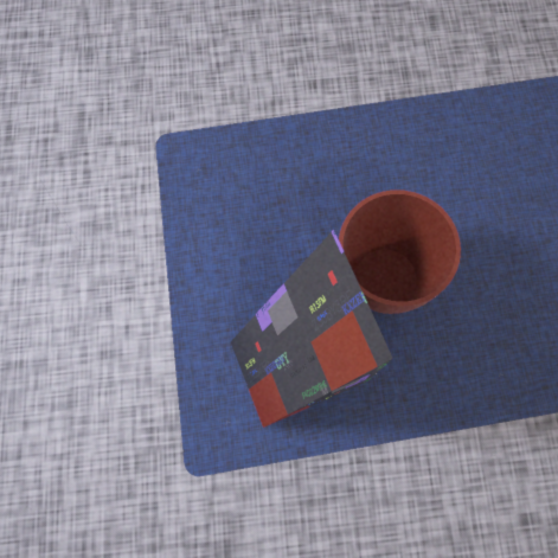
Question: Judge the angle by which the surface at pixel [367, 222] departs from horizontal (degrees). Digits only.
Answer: 83

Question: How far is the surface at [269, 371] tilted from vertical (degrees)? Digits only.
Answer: 28

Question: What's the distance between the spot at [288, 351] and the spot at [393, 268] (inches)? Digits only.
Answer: 5.9

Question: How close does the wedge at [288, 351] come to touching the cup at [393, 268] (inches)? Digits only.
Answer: 0.3

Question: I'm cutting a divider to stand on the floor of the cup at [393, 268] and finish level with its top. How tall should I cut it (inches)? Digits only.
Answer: 3.7

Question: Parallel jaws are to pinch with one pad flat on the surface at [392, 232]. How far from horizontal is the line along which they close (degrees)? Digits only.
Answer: 12

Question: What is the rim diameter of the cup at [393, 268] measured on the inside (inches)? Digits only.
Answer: 3.3

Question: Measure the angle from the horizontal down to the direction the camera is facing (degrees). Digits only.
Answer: 74

